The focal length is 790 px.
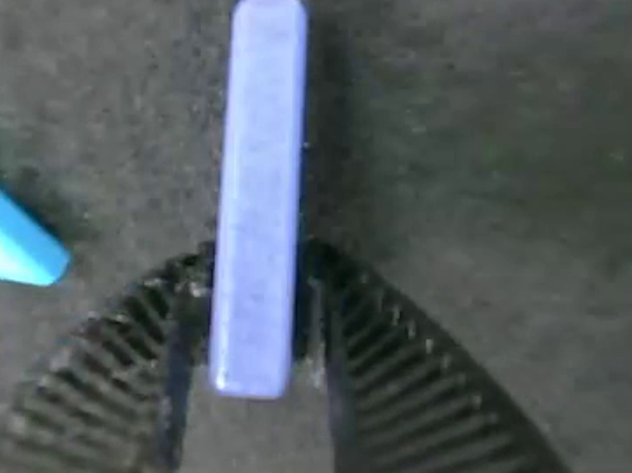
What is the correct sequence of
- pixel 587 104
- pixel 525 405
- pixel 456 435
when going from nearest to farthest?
pixel 456 435 → pixel 587 104 → pixel 525 405

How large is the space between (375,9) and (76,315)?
0.08 m

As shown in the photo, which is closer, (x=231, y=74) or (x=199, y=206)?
(x=231, y=74)

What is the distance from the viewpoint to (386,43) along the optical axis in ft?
0.36

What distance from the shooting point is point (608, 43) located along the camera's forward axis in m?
0.11

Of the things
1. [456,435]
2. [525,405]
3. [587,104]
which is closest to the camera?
[456,435]

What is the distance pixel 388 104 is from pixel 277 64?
0.02 m

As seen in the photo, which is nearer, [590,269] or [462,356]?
[462,356]

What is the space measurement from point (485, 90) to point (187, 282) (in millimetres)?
51

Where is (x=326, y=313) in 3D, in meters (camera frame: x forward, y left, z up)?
(0.114, -0.002, -0.011)

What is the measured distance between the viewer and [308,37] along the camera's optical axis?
0.362ft

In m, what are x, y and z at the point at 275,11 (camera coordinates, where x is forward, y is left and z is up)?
(0.104, 0.005, 0.030)

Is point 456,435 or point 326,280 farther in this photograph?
point 326,280

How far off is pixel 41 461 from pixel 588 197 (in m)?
0.09

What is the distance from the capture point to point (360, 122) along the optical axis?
0.386 ft

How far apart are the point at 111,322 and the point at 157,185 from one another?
0.03 meters

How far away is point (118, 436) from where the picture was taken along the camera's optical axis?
9.2cm

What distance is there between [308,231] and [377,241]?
1.1 centimetres

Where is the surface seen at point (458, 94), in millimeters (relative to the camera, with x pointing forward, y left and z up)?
(114, -21, 21)

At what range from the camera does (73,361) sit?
4.03 inches

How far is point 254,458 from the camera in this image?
0.16 m

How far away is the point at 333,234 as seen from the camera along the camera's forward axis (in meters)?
0.13

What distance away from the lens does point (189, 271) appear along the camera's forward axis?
0.393ft
